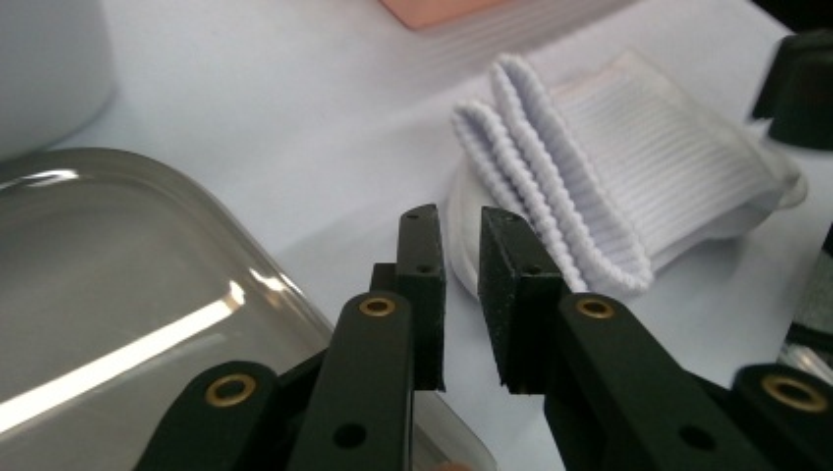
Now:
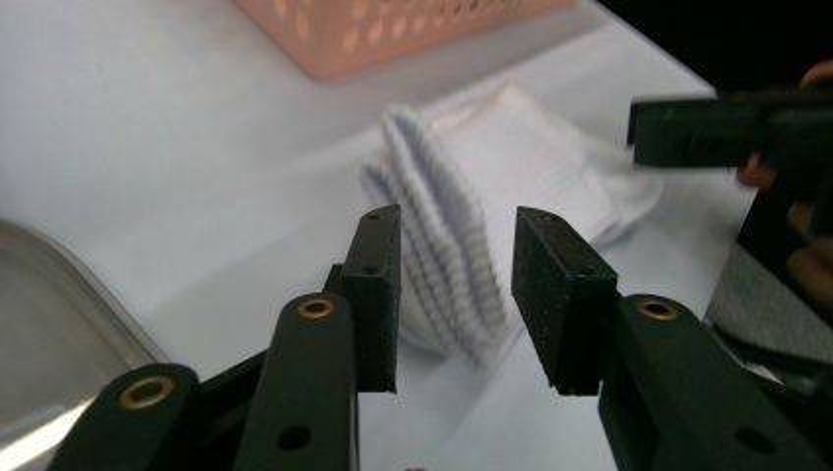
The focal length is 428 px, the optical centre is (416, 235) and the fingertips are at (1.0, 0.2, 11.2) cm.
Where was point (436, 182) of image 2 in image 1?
[543, 135]
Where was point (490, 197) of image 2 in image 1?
[601, 158]
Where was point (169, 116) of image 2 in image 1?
[275, 62]
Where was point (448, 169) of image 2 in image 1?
[558, 123]
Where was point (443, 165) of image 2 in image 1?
[552, 118]
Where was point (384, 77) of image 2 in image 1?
[475, 28]
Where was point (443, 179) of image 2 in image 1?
[551, 132]
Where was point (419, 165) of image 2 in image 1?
[527, 117]
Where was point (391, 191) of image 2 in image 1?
[495, 143]
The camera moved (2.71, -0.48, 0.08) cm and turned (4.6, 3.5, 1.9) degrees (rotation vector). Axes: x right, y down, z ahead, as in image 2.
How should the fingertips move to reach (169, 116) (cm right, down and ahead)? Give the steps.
In image 1: (275, 62)
Lens distortion: small
Corrected for the turn = (275, 62) rotated by (-4.6, -3.5, -1.9) degrees = (245, 103)
Parallax in x = 245 - 169 = 76 px
Pixels from centre = 245 - 416 = -171 px
Depth = (focal length * move right - pixels from centre * move ahead) / parallax = (428 * 2.71 - (-171) * 0.08) / 76 = (1159.88 - (-13.68)) / 76 = 1173.56 / 76 = 15.4 cm
Right of the camera = (x - centre x) * depth / focal length = (169 - 416) * 15.4 / 428 = -8.9 cm
Down from the camera = (y - centre y) * depth / focal length = (116 - 235) * 15.4 / 428 = -4.3 cm
From the fingertips = (right, down, depth) - fingertips = (-8.9, -4.3, 15.4) - (1.0, 0.2, 11.2) = (-9.9, -4.5, 4.2) cm
If I closed now, would that point be between the fingertips? no
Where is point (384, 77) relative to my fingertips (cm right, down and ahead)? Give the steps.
In image 1: (475, 28)
Lens distortion: small
Corrected for the turn = (475, 28) rotated by (-4.6, -3.5, -1.9) degrees = (441, 69)
Parallax in x = 441 - 384 = 57 px
Pixels from centre = 441 - 416 = 25 px
Depth = (focal length * move right - pixels from centre * move ahead) / parallax = (428 * 2.71 - 25 * 0.08) / 57 = (1159.88 - 2) / 57 = 1157.88 / 57 = 20.3 cm
Right of the camera = (x - centre x) * depth / focal length = (384 - 416) * 20.3 / 428 = -1.5 cm
Down from the camera = (y - centre y) * depth / focal length = (77 - 235) * 20.3 / 428 = -7.5 cm
From the fingertips = (right, down, depth) - fingertips = (-1.5, -7.5, 20.3) - (1.0, 0.2, 11.2) = (-2.5, -7.7, 9.1) cm
If I closed now, would that point be between the fingertips? no
